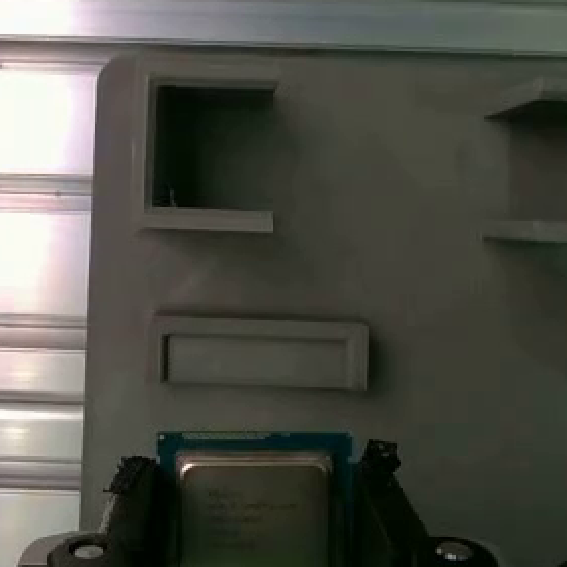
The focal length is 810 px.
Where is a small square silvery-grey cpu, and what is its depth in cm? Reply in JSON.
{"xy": [256, 509], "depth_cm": 13.9}
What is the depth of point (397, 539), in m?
0.116
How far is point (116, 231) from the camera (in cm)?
22.4
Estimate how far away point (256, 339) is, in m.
0.214
